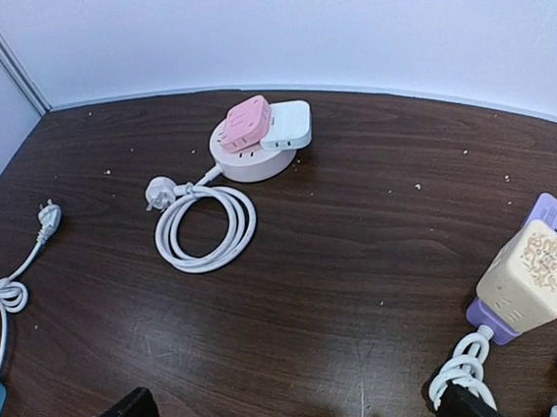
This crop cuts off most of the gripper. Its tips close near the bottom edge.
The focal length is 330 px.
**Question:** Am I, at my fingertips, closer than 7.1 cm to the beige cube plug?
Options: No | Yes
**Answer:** No

